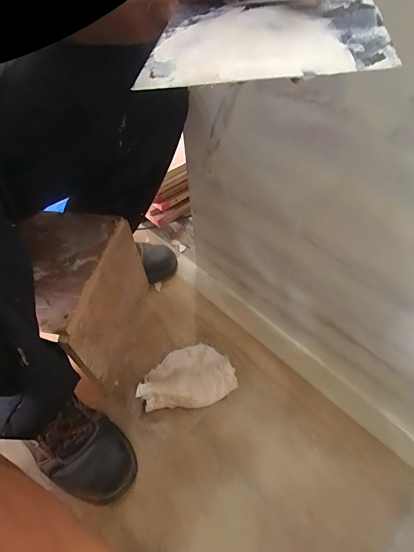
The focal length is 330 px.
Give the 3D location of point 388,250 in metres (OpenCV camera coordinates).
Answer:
(0.213, -0.030, 0.389)

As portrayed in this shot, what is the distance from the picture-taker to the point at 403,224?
0.36 m

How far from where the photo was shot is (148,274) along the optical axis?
2.372 feet

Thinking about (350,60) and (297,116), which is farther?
(297,116)

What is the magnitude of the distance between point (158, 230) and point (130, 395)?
0.48m

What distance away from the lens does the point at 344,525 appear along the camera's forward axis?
0.48 meters

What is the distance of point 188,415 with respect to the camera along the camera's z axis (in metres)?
0.57

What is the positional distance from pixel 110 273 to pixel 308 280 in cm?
31.9

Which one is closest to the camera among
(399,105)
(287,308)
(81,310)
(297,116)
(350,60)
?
(350,60)

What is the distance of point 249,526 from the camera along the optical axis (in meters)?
0.47

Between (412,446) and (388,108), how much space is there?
500mm

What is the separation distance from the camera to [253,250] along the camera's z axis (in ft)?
1.89

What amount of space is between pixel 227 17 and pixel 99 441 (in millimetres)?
532

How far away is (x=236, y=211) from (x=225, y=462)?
0.39 m

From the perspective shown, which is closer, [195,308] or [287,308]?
[287,308]

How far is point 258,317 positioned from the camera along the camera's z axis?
0.69m

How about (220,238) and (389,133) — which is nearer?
(389,133)

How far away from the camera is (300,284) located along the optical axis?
0.54 meters

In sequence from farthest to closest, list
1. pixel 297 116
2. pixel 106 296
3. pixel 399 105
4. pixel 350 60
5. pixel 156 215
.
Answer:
pixel 156 215, pixel 106 296, pixel 297 116, pixel 399 105, pixel 350 60

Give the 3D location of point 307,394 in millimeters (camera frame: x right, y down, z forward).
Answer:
(176, 207, 592)

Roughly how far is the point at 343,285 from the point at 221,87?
31.3 cm

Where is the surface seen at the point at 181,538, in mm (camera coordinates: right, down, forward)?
(-35, 360, 472)

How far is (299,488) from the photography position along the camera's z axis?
51.0 cm
